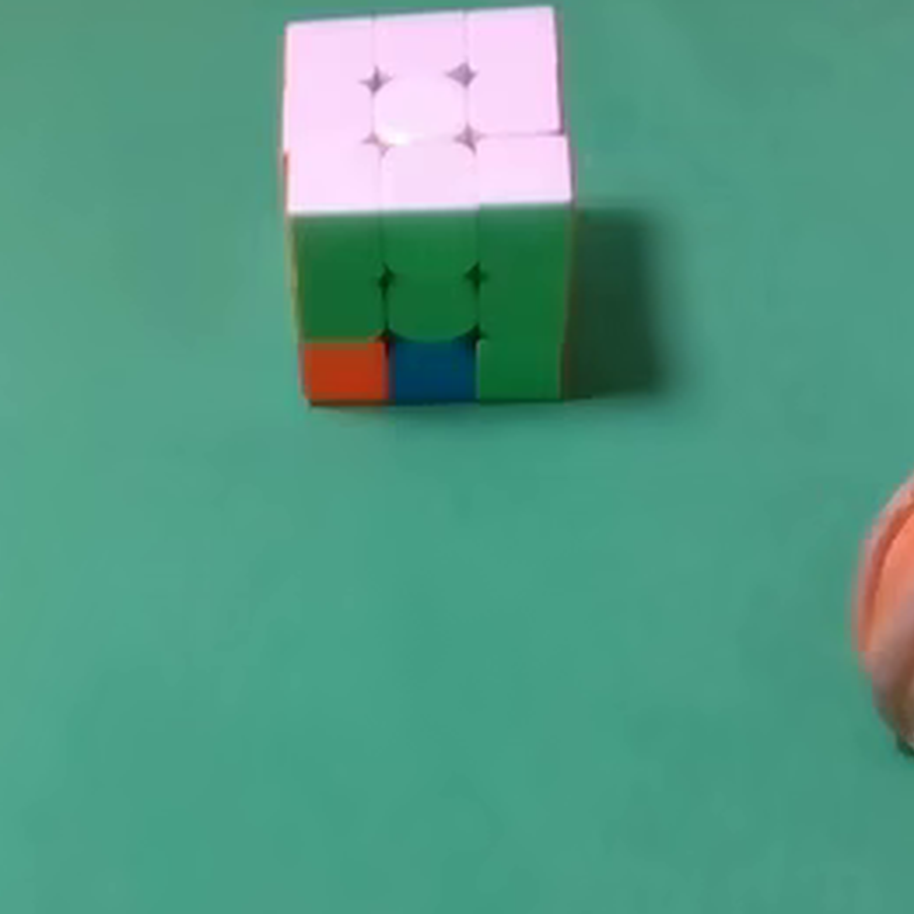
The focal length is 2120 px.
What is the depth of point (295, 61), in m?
0.426
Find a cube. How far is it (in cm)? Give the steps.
Position in the image: (425, 131)
Endpoints: (423, 14), (432, 402)
Apparent span = √((432 - 423)² + (402 - 14)²) = 388 px
True span ≈ 7.7 cm
Depth = focal length × true span / apparent span = 2120 × 7.7 / 388 = 42.1 cm
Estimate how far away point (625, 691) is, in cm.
40.7
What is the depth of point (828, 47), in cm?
49.6
